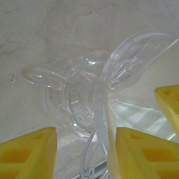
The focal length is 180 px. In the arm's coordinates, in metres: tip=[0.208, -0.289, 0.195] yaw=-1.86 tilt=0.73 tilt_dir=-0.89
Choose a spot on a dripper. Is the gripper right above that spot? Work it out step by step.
Dripper: pixel (78, 95)
Spot straight below the gripper: (26, 108)
Gap right in the image ≈ 0.076 m
Gap up in the image ≈ 0.016 m
Image right, in the arm's axes = (cos(yaw), sin(yaw)) = (cos(-1.86), sin(-1.86)) = (-0.285, -0.958)
Image up, in the arm's axes = (-sin(yaw), cos(yaw)) = (0.958, -0.285)
Move = gap right * image right + gap up * image up = 0.076 * (-0.285, -0.958) + 0.016 * (0.958, -0.285) = (-0.006, -0.077) m
Target = tip + move = (0.208, -0.289) + (-0.006, -0.077) = (0.202, -0.366) m
Length of the move = sqrt((-0.006)^2 + (-0.077)^2) = 0.077 m
Lined up (within 0.02 m)? 0.077 >= 0.02, so no
